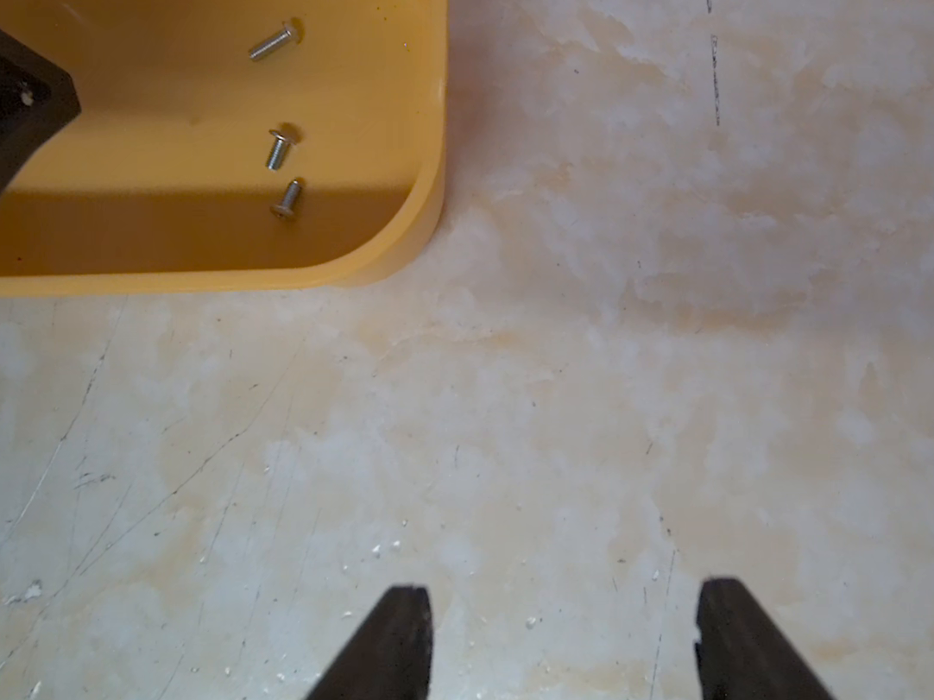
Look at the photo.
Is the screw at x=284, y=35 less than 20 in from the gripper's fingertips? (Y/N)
Y

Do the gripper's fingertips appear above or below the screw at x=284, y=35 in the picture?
below

